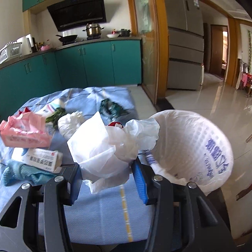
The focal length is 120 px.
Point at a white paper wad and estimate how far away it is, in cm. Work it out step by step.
Location: (70, 122)
Edge pixels: (60, 133), (79, 111)
Size in pixels = √((79 − 60)² + (133 − 111)²) = 29 px
True size ≈ 6.8 cm
Depth = focal length × true size ÷ size in pixels = 120 × 6.8 ÷ 29 = 28.1 cm
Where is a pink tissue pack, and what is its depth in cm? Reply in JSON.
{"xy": [25, 132], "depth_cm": 21.2}
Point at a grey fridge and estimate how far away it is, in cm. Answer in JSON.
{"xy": [184, 58], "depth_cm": 128.4}
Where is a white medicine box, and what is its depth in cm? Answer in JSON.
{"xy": [37, 157], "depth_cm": 20.1}
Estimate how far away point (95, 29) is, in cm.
137.8
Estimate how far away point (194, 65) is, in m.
1.327
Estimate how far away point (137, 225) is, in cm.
12.2
